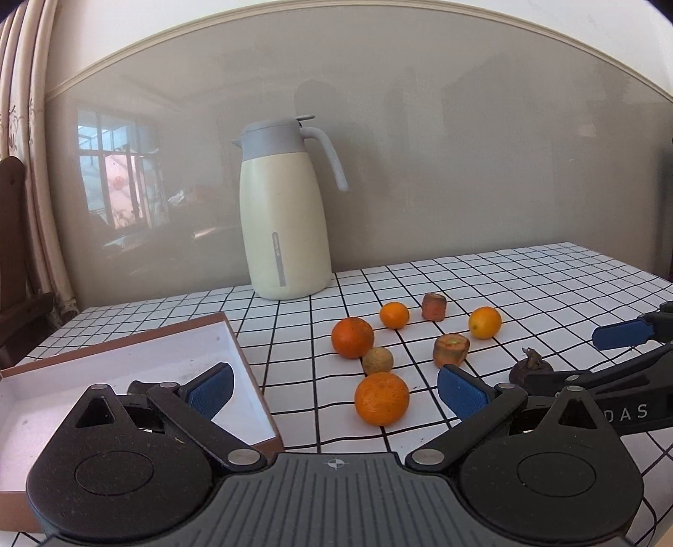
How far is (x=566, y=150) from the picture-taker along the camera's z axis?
1.826 ft

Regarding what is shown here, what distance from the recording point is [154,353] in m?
0.303

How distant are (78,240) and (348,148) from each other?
0.630 meters

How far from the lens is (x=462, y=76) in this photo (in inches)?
19.61

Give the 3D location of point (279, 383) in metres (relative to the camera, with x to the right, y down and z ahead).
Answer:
(-0.053, 0.085, 0.280)

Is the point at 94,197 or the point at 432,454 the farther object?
the point at 94,197

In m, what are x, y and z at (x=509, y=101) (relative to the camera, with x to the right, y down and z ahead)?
(0.376, -0.411, 0.517)

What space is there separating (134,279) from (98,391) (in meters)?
0.618

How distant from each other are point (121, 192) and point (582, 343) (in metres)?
0.796

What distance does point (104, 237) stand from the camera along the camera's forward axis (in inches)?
21.36

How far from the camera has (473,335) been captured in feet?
0.989

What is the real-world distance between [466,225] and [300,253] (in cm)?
35.8

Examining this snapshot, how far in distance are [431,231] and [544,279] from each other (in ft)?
0.806

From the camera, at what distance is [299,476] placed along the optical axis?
2.16 inches

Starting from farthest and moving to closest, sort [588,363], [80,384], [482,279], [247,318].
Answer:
[482,279] → [247,318] → [80,384] → [588,363]

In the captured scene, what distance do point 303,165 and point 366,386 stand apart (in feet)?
1.114

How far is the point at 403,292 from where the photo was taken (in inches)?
17.72

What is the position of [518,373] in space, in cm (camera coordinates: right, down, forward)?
(14.2, 6.5, 21.0)

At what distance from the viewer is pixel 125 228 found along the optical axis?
0.543 metres

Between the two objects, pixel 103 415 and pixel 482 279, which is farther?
pixel 482 279

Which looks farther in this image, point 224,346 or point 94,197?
point 94,197

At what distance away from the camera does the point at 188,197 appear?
54.0 centimetres

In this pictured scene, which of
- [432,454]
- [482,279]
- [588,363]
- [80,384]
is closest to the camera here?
[432,454]
